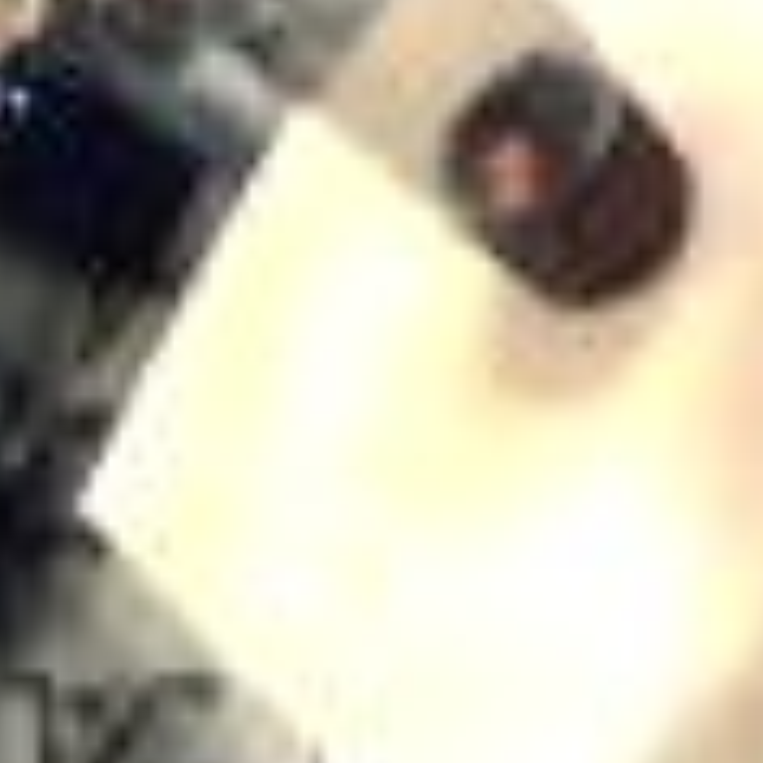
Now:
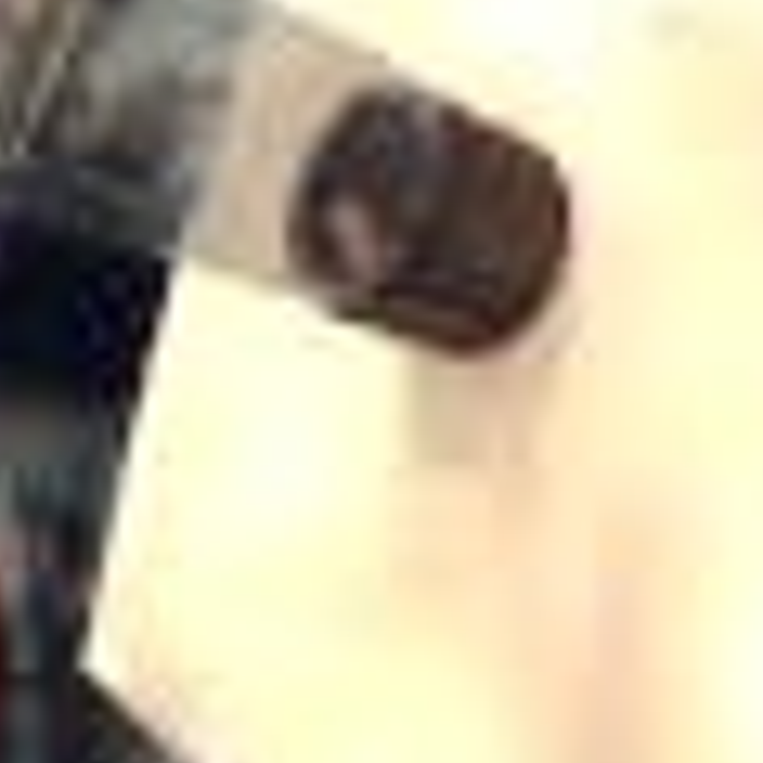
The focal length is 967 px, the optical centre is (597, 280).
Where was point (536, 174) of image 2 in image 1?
[670, 163]
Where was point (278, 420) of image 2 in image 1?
[354, 324]
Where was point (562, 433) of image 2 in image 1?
[635, 395]
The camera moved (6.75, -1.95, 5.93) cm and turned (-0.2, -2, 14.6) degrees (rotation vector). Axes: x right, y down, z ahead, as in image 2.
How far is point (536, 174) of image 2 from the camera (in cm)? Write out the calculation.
In image 1: (670, 163)
Lens distortion: small
Without the rotation = (670, 163) rotated by (0.2, 2, -14.6) degrees = (671, 140)
Shift in x = 671 − 536 = 135 px
Pixels from centre = 671 − 597 = 74 px
Depth = (focal length × move right − pixels from centre × move ahead) ÷ shift = (967 × 6.75 − 74 × 5.93) ÷ 135 = (6527.25 − 438.82) ÷ 135 = 6088.43 ÷ 135 = 45.1 cm
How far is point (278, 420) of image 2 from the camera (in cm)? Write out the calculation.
In image 1: (354, 324)
Lens distortion: too large to triangulate
Estimated depth ≈ 58.5 cm
